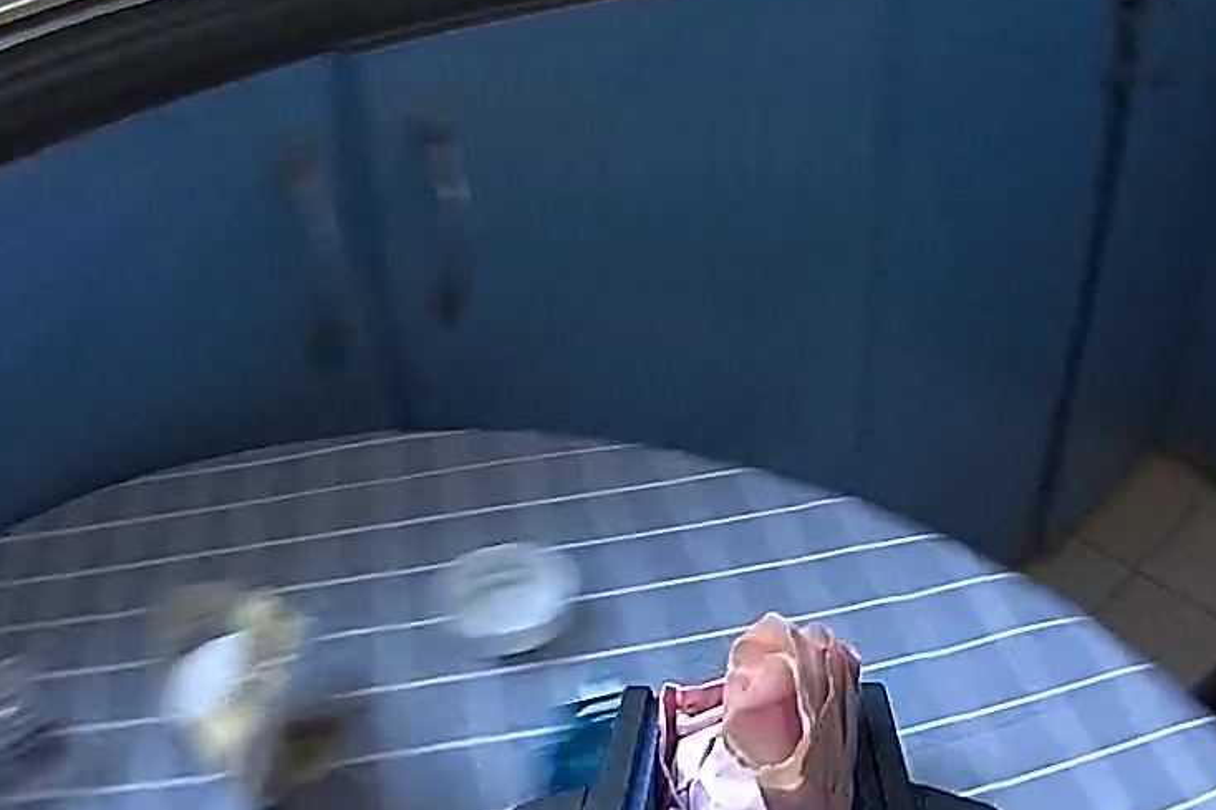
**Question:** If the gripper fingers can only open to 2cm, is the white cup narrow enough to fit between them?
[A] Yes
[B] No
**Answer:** B

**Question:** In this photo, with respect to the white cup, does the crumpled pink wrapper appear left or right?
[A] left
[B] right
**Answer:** B

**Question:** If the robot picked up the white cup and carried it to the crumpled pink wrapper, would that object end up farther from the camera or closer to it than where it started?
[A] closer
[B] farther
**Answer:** A

